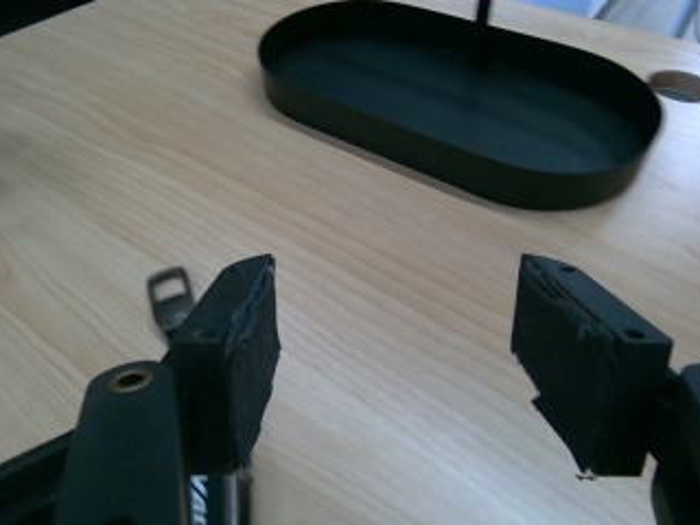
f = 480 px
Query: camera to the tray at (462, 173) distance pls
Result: about 29 centimetres
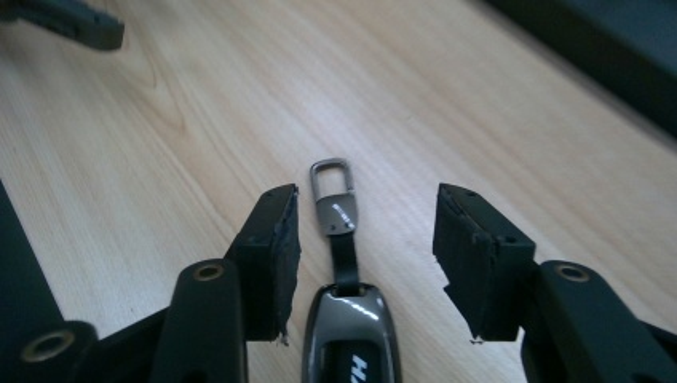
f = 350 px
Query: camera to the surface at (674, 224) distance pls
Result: about 17 centimetres
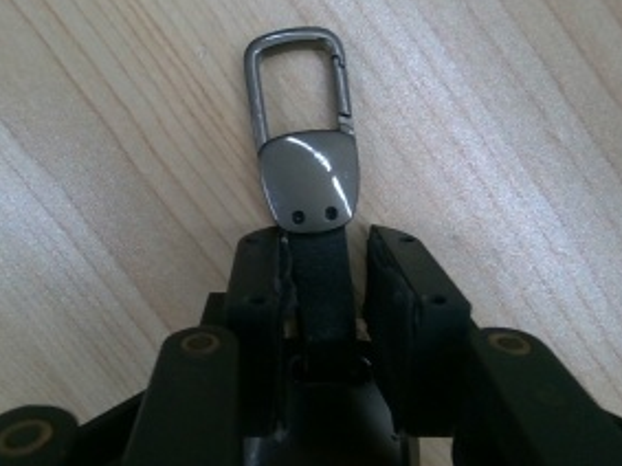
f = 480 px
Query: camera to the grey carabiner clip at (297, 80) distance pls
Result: about 11 centimetres
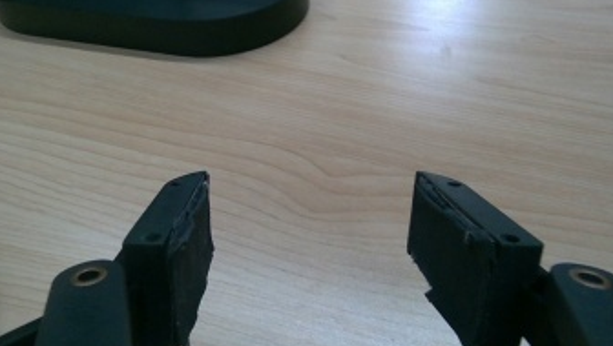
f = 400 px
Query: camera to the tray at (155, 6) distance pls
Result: about 34 centimetres
